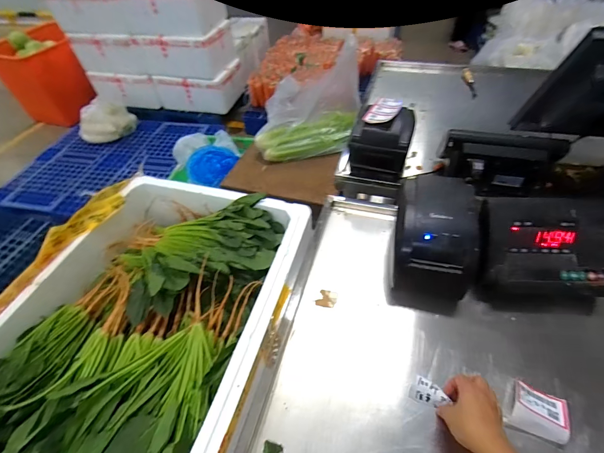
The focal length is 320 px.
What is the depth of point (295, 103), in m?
1.136
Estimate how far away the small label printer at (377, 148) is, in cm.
85.9
